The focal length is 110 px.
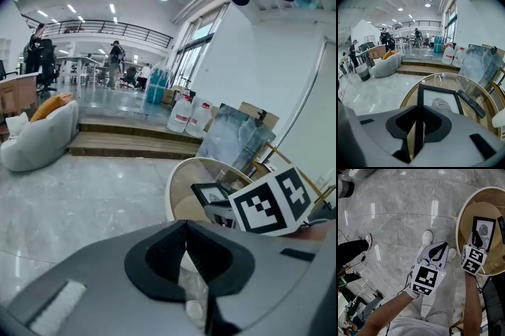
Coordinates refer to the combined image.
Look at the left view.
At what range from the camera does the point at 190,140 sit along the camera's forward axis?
160.0 cm

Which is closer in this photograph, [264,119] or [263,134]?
[263,134]

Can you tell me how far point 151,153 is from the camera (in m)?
1.157

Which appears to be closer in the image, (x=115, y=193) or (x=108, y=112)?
(x=115, y=193)

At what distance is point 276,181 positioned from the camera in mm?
72

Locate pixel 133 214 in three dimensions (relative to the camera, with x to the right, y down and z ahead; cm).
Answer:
(-23.3, 31.1, 67.6)

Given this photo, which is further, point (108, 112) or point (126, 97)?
point (126, 97)

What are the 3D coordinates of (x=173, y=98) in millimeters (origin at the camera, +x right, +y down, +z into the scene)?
(105, -1955, 2687)

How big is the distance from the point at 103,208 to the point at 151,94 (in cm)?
275.9

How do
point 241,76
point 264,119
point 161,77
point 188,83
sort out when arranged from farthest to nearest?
point 188,83 → point 161,77 → point 241,76 → point 264,119

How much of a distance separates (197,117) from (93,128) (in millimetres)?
1398

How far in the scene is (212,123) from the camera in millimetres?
1055

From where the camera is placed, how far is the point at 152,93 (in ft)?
7.849

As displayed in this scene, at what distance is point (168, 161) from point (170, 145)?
0.882 ft

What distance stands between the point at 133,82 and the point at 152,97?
3.495 metres

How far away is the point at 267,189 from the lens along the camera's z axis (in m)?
0.080

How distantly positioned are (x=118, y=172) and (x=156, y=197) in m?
0.413

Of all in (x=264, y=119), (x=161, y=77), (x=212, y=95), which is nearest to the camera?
(x=264, y=119)

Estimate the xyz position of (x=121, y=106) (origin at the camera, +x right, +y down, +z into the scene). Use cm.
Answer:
(-78.9, -101.4, 158.9)

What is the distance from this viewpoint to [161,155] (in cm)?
121.7

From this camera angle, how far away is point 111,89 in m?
2.831

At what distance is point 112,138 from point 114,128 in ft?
0.471

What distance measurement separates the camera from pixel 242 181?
1.894 ft
